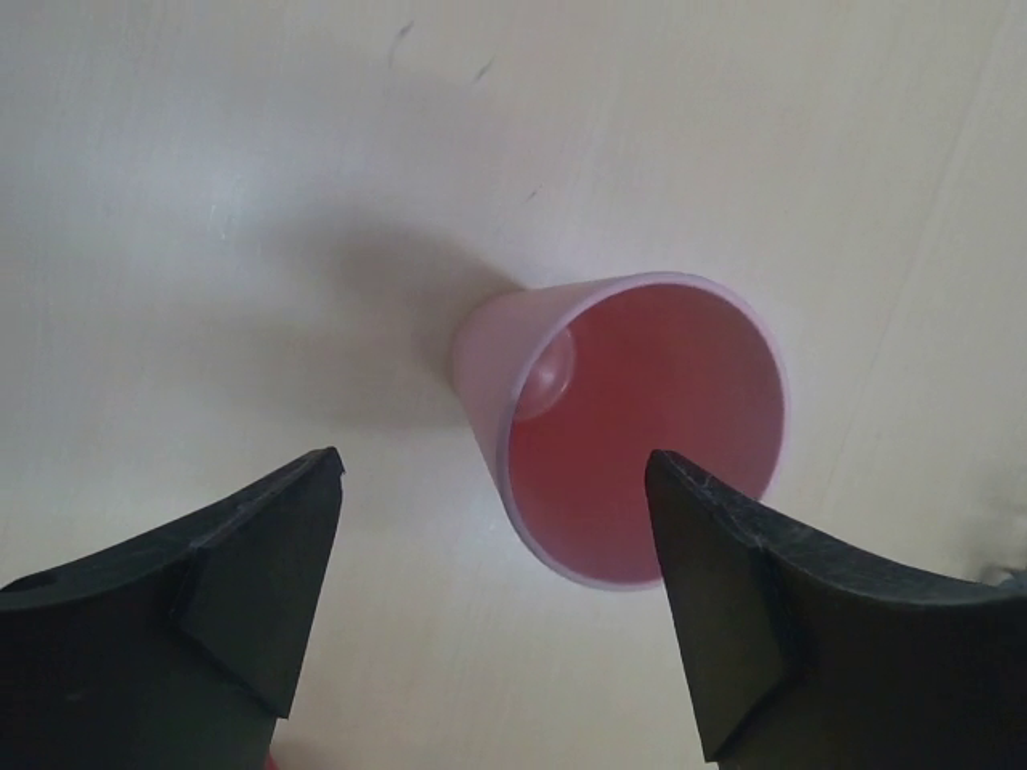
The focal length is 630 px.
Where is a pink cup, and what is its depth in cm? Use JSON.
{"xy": [580, 377], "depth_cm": 28.9}
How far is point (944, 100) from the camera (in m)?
0.324
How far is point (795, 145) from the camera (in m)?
0.304
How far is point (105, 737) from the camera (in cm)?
7.2
